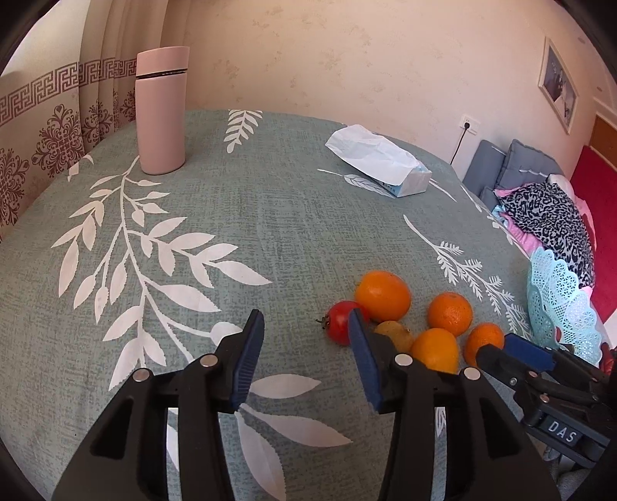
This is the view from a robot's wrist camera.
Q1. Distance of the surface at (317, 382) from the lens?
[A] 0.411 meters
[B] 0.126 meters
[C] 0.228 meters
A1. B

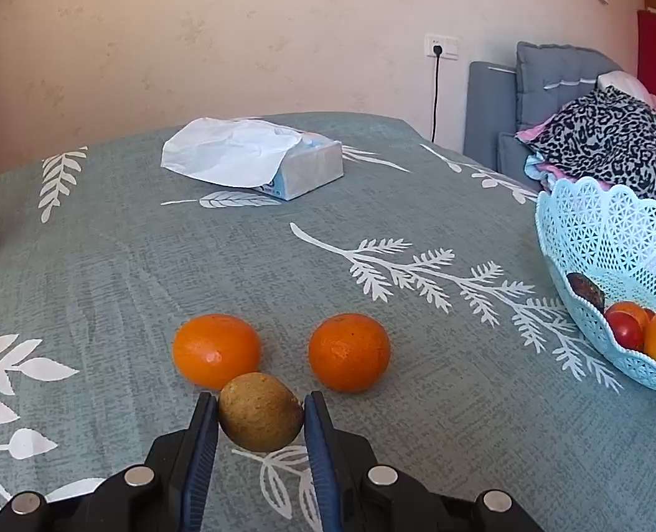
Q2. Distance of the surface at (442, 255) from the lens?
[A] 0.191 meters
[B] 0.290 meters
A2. B

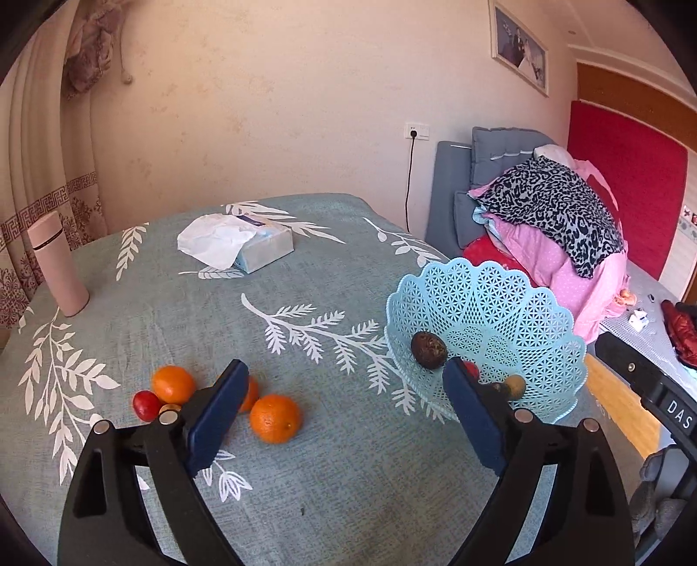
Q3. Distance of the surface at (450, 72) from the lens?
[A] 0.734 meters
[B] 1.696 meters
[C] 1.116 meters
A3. C

